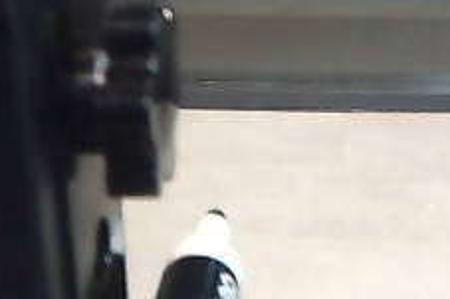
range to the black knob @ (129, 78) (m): 0.097
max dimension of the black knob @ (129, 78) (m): 0.021
